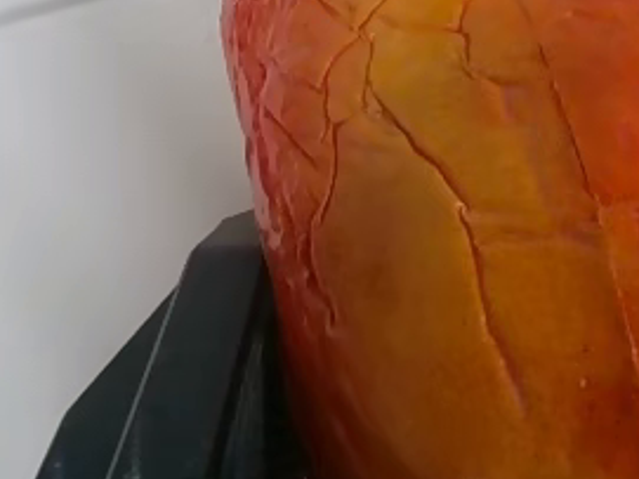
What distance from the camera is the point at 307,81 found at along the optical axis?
0.07 m

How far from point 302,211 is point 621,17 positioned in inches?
1.05

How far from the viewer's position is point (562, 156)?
59mm

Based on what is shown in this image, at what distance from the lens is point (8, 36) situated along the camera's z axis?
0.15 metres

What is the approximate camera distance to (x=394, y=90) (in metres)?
0.06

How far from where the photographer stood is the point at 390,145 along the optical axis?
0.207ft

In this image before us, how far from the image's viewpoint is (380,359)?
63 mm

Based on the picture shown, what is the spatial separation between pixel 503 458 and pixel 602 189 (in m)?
0.02

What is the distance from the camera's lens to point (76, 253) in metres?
0.13

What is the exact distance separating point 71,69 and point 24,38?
0.01 m

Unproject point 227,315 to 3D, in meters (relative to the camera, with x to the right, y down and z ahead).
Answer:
(-0.007, 0.006, 0.073)

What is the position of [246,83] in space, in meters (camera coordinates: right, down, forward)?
(-0.006, -0.013, 0.077)

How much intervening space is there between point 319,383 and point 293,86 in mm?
22

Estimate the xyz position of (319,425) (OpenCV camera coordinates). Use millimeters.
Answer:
(0, 14, 70)

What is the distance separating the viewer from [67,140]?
140 millimetres

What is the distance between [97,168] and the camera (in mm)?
137

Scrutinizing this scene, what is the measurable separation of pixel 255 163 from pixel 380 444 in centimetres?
2.5
